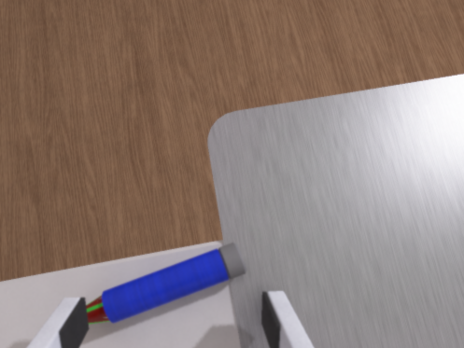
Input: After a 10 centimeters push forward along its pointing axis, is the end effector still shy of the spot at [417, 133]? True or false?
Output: false
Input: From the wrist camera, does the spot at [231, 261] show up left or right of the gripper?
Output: right
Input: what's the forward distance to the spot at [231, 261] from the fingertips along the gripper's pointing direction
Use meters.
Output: about 0.007 meters
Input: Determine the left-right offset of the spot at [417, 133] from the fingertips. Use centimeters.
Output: right: 12.0 centimeters
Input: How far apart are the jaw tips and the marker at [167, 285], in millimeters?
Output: about 11 millimeters
